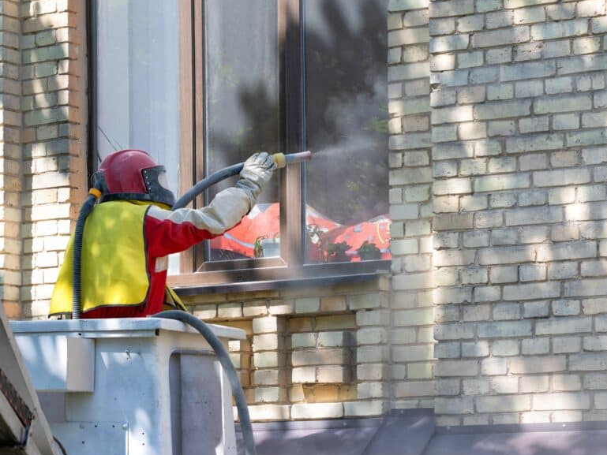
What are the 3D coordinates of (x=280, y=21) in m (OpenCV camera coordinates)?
(-0.13, -1.15, 14.53)

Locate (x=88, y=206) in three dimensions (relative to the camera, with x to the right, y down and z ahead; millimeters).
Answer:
(-933, -89, 11270)

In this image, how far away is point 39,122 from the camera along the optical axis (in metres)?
15.4

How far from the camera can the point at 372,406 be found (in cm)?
1330

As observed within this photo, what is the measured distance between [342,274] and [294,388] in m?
0.67

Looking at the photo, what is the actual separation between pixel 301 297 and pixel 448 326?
54.4 inches

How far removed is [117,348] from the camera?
32.1 feet

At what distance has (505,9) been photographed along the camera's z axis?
1271 cm

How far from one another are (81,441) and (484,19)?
3951mm

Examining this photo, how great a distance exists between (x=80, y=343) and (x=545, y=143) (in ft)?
11.4

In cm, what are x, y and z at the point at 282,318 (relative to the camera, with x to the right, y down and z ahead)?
(-11, 49, 1402)

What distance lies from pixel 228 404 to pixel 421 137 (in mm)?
3011

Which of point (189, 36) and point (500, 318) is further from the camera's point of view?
point (189, 36)

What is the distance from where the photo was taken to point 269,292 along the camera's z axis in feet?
46.1

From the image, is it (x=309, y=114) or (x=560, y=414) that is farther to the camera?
(x=309, y=114)

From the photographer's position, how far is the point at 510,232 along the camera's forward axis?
1248 cm

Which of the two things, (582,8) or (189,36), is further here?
(189,36)

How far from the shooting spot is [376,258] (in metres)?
13.8

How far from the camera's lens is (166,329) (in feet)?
32.3

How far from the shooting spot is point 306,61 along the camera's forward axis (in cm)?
1442

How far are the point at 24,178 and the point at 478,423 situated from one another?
4.07 metres
